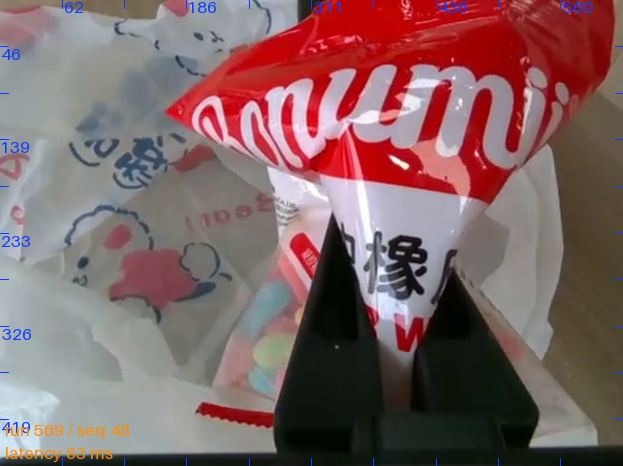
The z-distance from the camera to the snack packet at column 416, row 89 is 74 mm.
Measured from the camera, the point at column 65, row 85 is 231 mm away.
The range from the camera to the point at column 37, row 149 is 227 mm.
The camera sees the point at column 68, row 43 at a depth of 221 mm.
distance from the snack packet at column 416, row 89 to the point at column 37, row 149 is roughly 223 mm
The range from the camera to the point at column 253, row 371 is 136 mm.
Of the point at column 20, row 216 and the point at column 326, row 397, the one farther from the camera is the point at column 20, row 216.
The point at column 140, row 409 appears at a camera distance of 128 mm.
